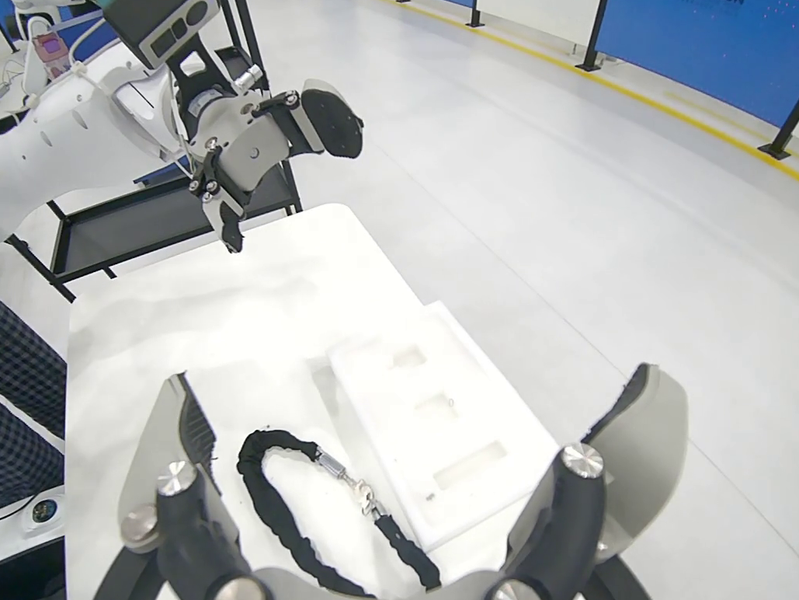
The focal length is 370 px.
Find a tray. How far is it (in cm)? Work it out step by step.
Position in the image: (500, 416)
Endpoints: (362, 337), (499, 510)
Size in pixels = √((499 − 362)² + (510 − 337)²) = 221 px
Actual size ≈ 30.5 cm
Distance from the camera = focal length × actual size ÷ size in pixels = 370 × 30.5 ÷ 221 = 51.1 cm
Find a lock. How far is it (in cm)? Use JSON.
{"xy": [256, 462], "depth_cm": 49.1}
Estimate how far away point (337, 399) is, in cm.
55.1
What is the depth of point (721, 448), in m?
1.062
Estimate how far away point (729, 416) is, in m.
1.115
